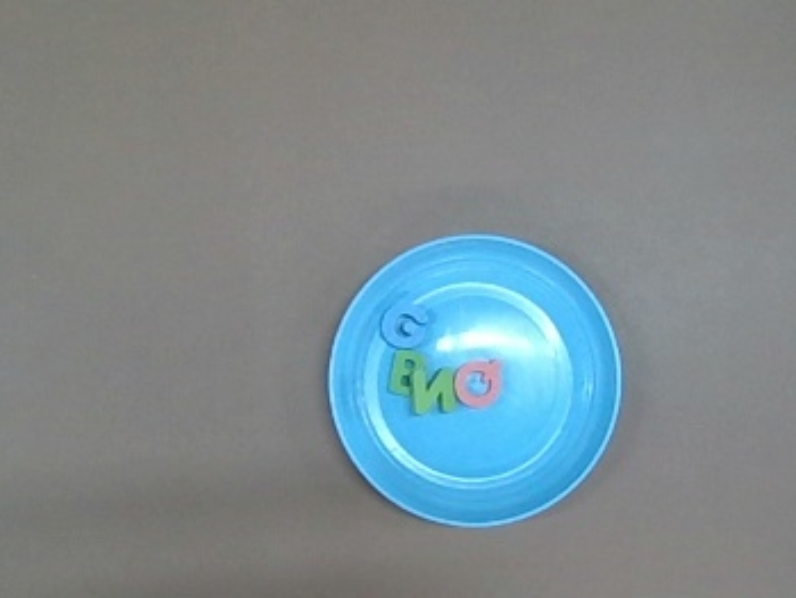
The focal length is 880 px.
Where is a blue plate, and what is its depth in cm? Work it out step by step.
Position in the image: (474, 360)
Edges: (410, 511), (540, 251)
Apparent size = √((540 − 410)² + (511 − 251)²) = 291 px
True size ≈ 19.8 cm
Depth = focal length × true size / apparent size = 880 × 19.8 / 291 = 59.9 cm
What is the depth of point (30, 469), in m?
0.619
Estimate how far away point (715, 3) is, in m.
0.606
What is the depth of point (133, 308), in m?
0.613
